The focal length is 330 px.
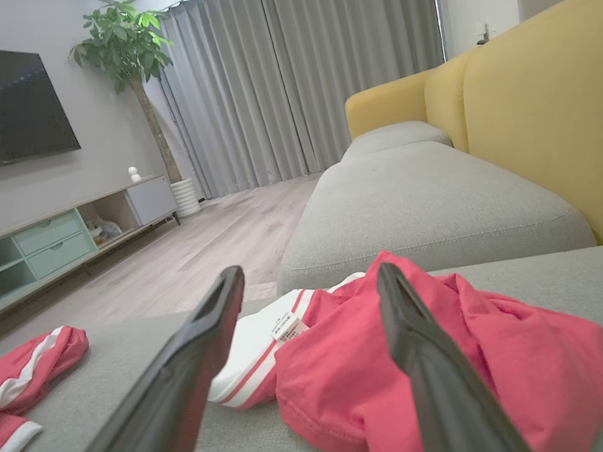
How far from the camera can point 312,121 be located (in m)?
3.67

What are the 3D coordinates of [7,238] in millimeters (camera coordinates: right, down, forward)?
(-1649, 68, 1823)

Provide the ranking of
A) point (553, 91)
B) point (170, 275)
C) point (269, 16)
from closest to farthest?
point (553, 91) → point (170, 275) → point (269, 16)

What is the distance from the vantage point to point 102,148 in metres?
2.95

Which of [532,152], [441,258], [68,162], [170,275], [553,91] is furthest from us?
[68,162]

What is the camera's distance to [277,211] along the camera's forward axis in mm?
2567

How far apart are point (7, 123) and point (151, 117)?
1309mm

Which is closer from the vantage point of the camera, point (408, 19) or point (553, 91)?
point (553, 91)

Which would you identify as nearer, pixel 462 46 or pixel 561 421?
pixel 561 421

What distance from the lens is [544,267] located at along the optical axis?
0.34 metres

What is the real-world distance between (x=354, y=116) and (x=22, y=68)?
245.3cm

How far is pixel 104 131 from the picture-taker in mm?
3006

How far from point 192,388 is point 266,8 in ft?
13.21

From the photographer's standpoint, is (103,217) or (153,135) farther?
(153,135)

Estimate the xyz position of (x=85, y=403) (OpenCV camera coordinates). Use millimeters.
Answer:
(-222, 182, 324)

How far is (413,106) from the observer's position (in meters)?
2.58

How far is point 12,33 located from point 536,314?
342.0 cm

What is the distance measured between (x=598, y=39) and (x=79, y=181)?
10.226 ft

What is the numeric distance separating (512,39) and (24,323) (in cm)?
253.0

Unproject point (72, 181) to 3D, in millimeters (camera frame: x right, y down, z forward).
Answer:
(-1795, -349, 2613)

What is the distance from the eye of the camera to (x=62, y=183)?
8.286ft

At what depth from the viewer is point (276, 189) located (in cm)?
354.6

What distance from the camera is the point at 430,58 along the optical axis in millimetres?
3239
